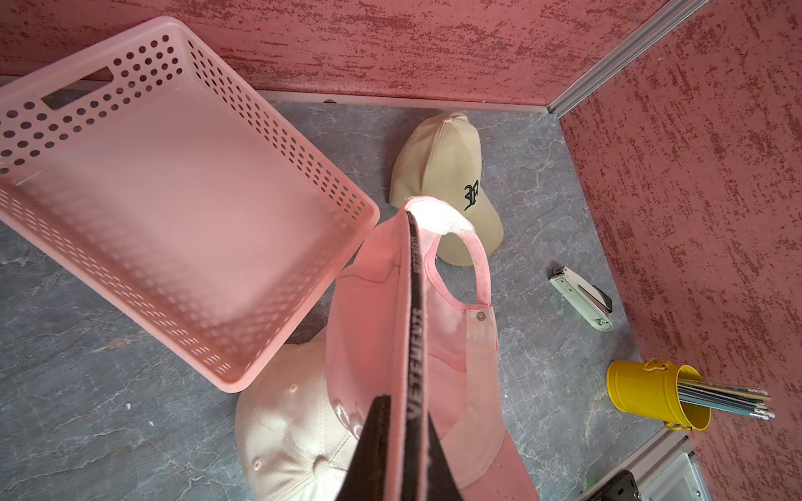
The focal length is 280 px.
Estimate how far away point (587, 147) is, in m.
0.707
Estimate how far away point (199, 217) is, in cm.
36.4
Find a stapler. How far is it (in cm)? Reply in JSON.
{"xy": [581, 298], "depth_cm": 56.6}
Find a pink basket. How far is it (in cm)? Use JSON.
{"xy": [278, 131], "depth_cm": 37.4}
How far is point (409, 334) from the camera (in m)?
0.088
